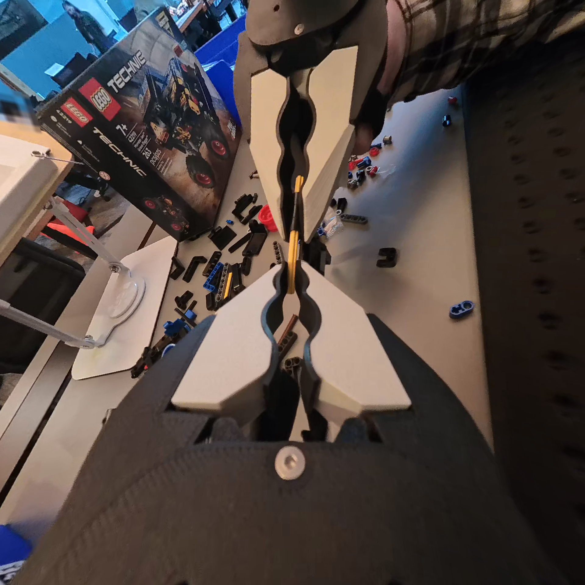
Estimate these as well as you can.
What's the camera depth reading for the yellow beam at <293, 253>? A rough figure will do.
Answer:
14 cm.
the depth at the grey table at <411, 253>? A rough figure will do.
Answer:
21 cm.
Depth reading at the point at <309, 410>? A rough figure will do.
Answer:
19 cm.
